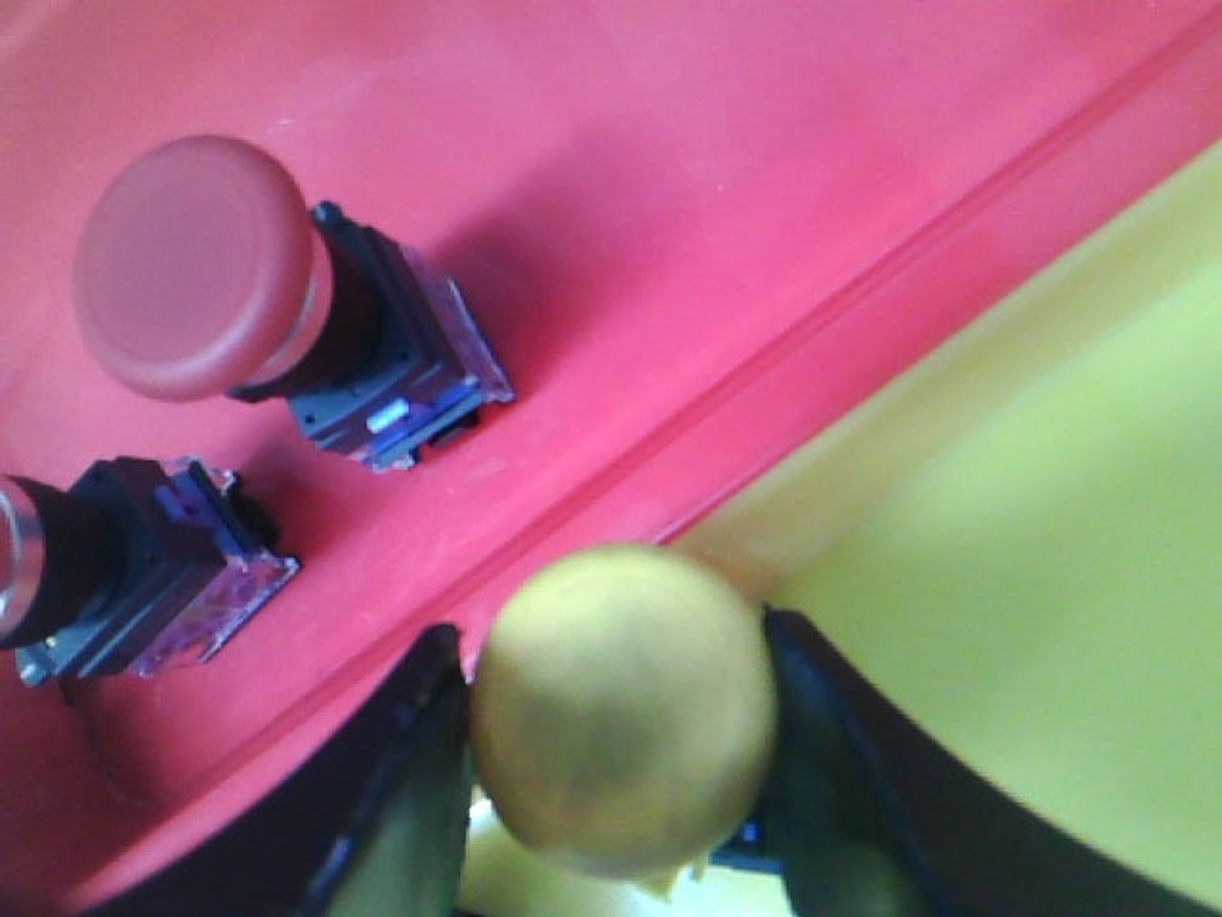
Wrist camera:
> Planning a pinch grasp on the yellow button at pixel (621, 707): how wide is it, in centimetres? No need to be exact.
3
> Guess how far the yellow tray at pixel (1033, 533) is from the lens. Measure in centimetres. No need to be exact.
17
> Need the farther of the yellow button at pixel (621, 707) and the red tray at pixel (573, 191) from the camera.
red tray
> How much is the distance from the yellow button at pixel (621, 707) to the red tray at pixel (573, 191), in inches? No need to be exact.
5
